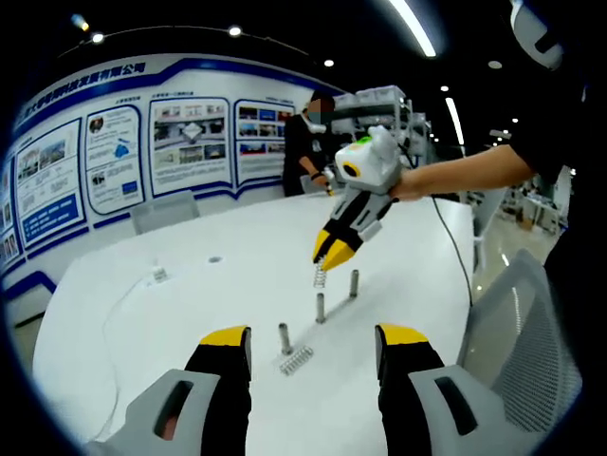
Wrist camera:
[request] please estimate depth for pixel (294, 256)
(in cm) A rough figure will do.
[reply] ~54 cm
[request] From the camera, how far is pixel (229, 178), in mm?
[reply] ~2175 mm
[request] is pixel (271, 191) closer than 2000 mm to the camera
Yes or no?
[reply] no
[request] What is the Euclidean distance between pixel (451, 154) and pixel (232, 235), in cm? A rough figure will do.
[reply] ~560 cm
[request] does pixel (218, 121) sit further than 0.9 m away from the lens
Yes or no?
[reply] yes
